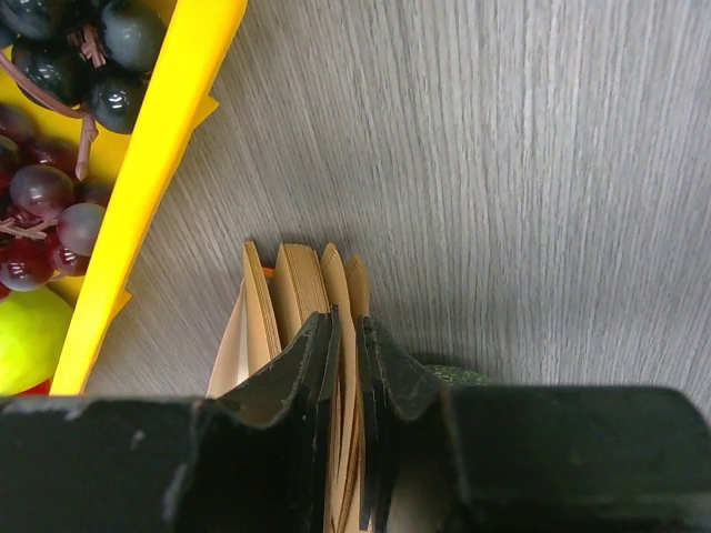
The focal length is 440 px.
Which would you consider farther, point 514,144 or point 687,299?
point 687,299

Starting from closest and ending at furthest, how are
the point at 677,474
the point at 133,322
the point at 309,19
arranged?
the point at 677,474 < the point at 309,19 < the point at 133,322

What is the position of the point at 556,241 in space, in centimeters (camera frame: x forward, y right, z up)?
(19.5, 8.9, 1.2)

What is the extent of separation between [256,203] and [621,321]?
0.19 m

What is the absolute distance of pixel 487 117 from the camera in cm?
16.4

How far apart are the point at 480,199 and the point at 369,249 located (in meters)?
0.06

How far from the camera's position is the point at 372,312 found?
9.27 inches

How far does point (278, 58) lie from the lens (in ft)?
0.52

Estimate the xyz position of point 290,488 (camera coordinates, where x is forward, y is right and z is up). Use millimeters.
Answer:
(61, -9, -31)

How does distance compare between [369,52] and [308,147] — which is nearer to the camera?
[369,52]

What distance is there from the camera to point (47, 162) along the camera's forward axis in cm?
17.3

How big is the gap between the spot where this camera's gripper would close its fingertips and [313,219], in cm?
6.8

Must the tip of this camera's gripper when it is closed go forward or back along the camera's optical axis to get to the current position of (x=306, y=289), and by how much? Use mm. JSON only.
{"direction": "forward", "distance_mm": 37}

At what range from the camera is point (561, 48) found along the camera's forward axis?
0.15 metres

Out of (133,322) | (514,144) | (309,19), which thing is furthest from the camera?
(133,322)

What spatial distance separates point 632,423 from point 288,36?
0.16m

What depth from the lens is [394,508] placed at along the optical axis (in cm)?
6.7

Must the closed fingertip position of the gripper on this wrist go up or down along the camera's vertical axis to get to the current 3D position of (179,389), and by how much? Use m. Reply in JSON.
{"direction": "down", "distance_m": 0.066}

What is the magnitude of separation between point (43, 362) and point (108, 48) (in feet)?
0.57

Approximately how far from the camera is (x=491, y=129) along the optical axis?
0.17 metres

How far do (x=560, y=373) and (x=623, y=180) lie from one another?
123 millimetres

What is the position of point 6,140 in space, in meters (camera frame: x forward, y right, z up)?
(0.161, -0.131, 0.048)

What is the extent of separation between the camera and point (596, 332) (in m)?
0.23

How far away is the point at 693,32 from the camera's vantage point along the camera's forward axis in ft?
0.46

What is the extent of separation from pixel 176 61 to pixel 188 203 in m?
0.11

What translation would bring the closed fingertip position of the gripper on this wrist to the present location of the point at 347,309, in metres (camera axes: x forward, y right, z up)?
(0.028, 0.000, 0.002)

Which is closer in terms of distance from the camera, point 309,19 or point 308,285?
point 309,19
